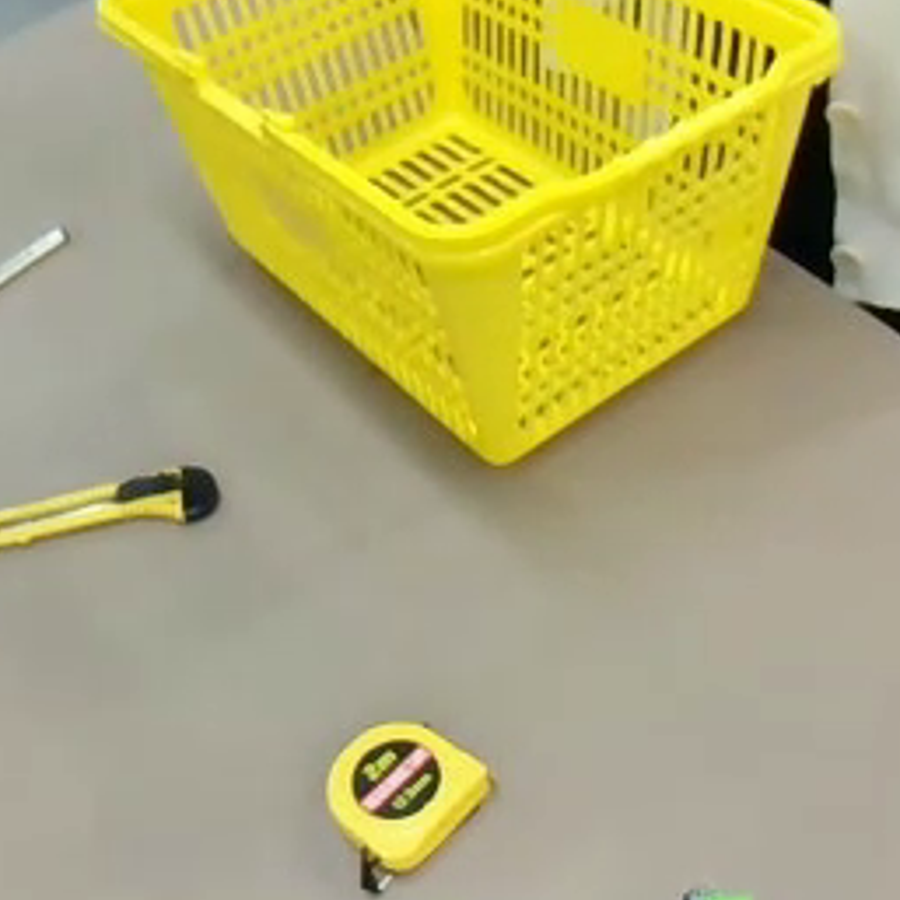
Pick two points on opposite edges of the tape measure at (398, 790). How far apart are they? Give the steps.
True size ≈ 5.7 cm
Edge pixels: (351, 838), (445, 744)
Apparent size = √((445 - 351)² + (838 - 744)²) = 133 px
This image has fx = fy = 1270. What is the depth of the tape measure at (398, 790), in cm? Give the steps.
Depth = focal length × true size / apparent size = 1270 × 5.7 / 133 = 54.4 cm
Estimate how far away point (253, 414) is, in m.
0.719
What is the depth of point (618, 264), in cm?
56.1
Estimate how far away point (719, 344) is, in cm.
68.2
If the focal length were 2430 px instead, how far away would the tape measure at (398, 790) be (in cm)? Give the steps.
Depth = focal length × true size / apparent size = 2430 × 5.7 / 133 = 104.1 cm
